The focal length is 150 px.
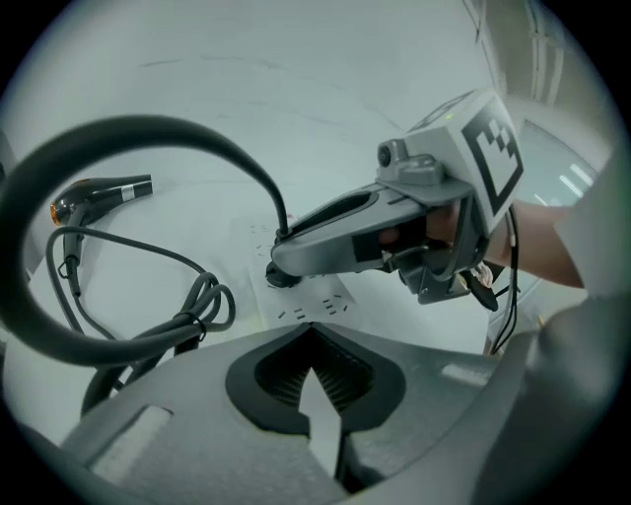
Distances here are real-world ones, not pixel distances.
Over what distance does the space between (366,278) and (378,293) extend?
28mm

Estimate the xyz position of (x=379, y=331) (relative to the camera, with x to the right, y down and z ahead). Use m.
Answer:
(0.077, 0.096, 0.153)

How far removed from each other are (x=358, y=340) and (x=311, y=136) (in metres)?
0.481

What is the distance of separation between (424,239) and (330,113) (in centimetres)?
46.1

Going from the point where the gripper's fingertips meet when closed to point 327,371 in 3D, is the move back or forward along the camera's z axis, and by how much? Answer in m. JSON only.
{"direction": "back", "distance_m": 0.029}

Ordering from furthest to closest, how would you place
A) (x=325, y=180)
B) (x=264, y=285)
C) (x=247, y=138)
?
(x=325, y=180) → (x=247, y=138) → (x=264, y=285)

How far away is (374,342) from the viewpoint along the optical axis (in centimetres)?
7.4

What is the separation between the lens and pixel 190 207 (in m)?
0.229

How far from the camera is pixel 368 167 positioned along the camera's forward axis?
0.525m

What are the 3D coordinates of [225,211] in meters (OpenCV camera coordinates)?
(-0.163, -0.072, 0.247)

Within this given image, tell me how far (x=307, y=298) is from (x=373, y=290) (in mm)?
112

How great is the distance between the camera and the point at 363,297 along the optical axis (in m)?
0.185

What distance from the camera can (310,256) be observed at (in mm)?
93

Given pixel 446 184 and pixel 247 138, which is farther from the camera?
pixel 247 138

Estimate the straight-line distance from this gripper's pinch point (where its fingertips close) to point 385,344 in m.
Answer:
0.051

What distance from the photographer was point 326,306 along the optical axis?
0.133 meters

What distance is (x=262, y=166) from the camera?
37.1 cm

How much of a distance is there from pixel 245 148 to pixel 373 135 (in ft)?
1.424

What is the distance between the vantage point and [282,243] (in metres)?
0.108

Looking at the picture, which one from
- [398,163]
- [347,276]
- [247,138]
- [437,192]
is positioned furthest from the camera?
[247,138]

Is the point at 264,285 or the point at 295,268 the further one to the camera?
the point at 264,285

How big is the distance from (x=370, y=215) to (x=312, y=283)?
9.1 cm

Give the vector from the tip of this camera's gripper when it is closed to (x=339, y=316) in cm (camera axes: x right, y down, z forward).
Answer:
(1.6, 0.7, 1.8)

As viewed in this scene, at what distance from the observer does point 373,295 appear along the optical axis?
0.192 meters

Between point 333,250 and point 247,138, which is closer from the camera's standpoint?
point 333,250

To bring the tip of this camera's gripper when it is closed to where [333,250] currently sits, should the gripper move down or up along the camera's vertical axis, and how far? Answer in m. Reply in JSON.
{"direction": "up", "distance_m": 0.054}

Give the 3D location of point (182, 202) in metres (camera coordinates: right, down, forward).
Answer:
(-0.262, -0.096, 0.234)
